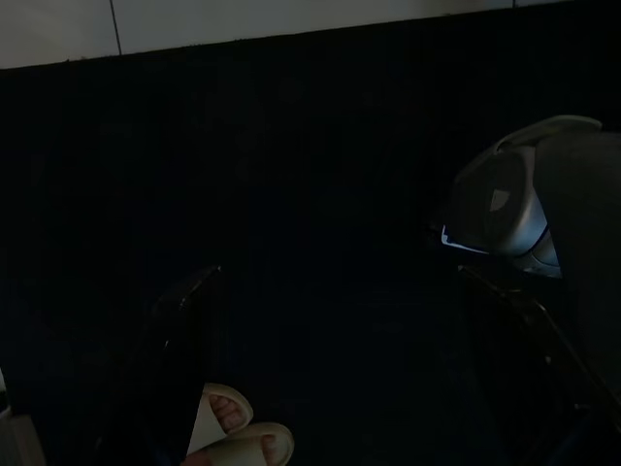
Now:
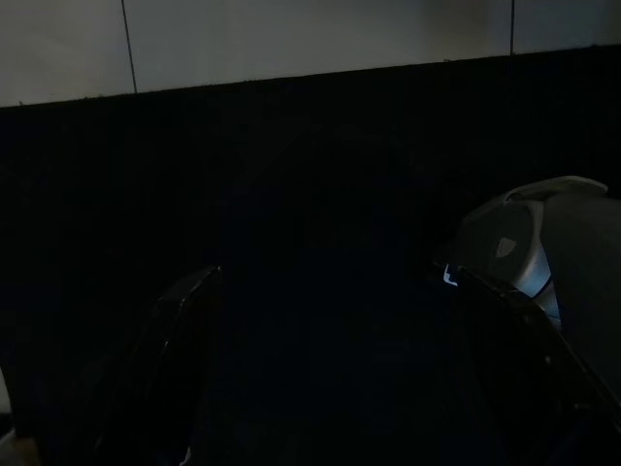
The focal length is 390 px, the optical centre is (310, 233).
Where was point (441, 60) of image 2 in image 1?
[440, 15]
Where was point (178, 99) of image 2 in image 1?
[164, 61]
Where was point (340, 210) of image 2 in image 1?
[333, 176]
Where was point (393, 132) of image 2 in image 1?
[389, 93]
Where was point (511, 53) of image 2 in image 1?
[514, 6]
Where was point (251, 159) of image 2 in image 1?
[241, 124]
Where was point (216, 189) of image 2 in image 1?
[206, 156]
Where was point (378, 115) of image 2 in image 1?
[374, 75]
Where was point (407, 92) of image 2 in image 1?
[403, 50]
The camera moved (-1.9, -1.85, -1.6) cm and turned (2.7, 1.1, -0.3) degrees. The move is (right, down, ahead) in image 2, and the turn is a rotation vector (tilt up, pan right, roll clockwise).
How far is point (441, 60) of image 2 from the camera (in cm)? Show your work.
Match in image 1: (440, 15)
Lens distortion: small
With the camera's turn undone = (440, 15) rotated by (-2.7, -1.1, 0.3) degrees = (430, 40)
Shift in y = 40 - 60 = -20 px
Pixels from centre = 40 - 233 = -193 px
Depth = (focal length * move down - pixels from centre * move ahead) / shift = (390 * (-1.85) - (-193) * (-1.6)) / (-20) = (-721.5 - 308.8) / (-20) = -1030.3 / (-20) = 51.5 cm
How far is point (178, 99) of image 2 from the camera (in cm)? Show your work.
Match in image 1: (164, 61)
Lens distortion: small
With the camera's turn undone = (164, 61) rotated by (-2.7, -1.1, 0.3) degrees = (159, 81)
Shift in x = 159 - 178 = -19 px
Pixels from centre = 159 - 310 = -151 px
Depth = (focal length * move right - pixels from centre * move ahead) / shift = (390 * (-1.9) - (-151) * (-1.6)) / (-19) = (-741 - 241.6) / (-19) = -982.6 / (-19) = 51.7 cm
